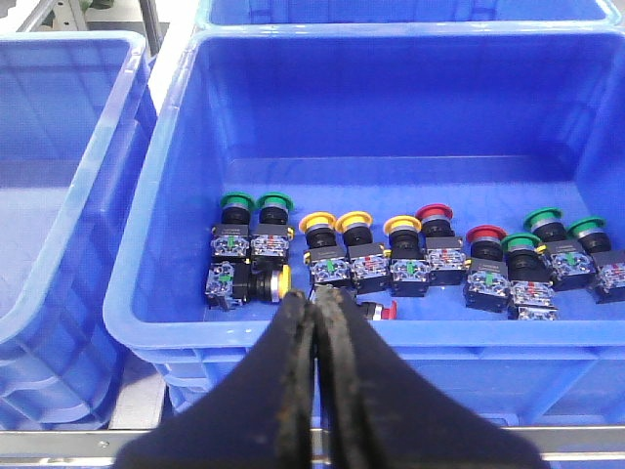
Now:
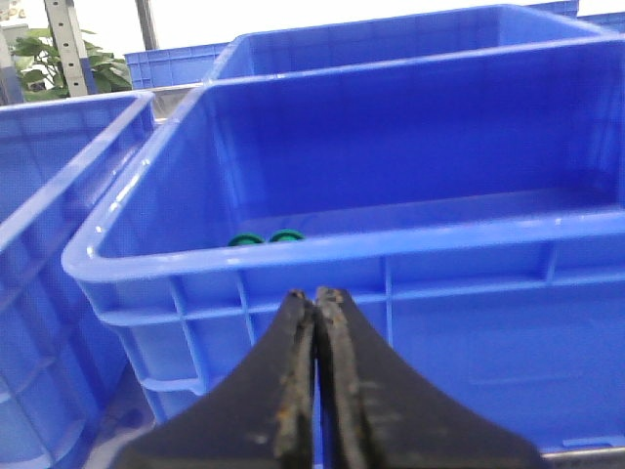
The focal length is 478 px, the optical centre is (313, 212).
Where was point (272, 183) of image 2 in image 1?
[263, 129]
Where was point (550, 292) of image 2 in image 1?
[480, 358]
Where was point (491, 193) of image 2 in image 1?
[466, 154]
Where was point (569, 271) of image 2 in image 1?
[497, 350]
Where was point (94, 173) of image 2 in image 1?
[103, 171]
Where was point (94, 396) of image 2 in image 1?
[116, 353]
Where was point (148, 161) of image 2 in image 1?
[158, 177]
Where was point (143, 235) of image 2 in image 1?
[158, 256]
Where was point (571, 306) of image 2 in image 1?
[494, 363]
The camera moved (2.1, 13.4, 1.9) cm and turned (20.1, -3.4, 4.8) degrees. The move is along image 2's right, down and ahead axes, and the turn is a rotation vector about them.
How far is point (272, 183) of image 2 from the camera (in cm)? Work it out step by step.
Match in image 1: (263, 129)
Lens distortion: small
With the camera's turn undone = (263, 129) rotated by (-20.1, 3.4, -4.8) degrees = (292, 302)
Disparity in y = 302 - 183 = 119 px
Pixels from centre = 302 - 212 = 90 px
Depth = (focal length * move down - pixels from centre * move ahead) / disparity = (478 * 13.4 - 90 * 1.9) / 119 = (6405.2 - 171) / 119 = 6234.2 / 119 = 52.4 cm
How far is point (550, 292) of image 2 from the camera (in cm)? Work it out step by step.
Match in image 1: (480, 358)
Lens distortion: small
With the camera's turn undone = (480, 358) rotated by (-20.1, 3.4, -4.8) degrees = (572, 560)
Disparity in y = 560 - 292 = 268 px
Pixels from centre = 560 - 212 = 348 px
Depth = (focal length * move down - pixels from centre * move ahead) / disparity = (478 * 13.4 - 348 * 1.9) / 268 = (6405.2 - 661.2) / 268 = 5744 / 268 = 21.4 cm
